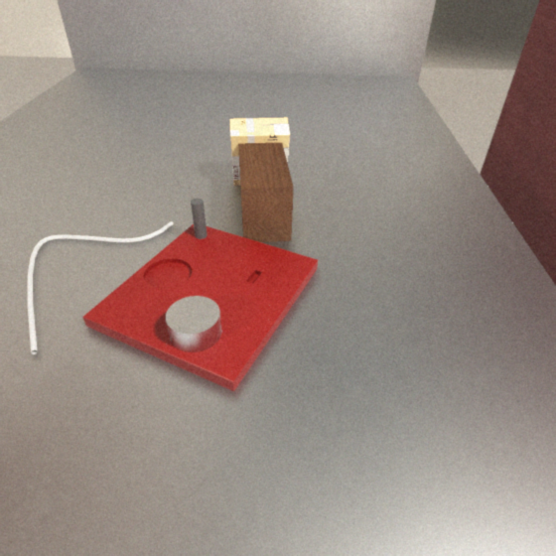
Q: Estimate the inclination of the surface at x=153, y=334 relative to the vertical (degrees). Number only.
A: 90
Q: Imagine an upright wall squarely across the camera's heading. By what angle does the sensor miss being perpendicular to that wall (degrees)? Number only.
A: 50
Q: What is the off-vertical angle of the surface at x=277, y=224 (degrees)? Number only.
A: 0
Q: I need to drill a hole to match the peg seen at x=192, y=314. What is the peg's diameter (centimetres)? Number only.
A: 4
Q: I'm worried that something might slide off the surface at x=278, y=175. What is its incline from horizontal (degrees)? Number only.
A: 0
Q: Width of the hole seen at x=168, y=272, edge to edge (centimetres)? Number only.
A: 4
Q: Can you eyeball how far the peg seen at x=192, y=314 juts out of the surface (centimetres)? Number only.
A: 2
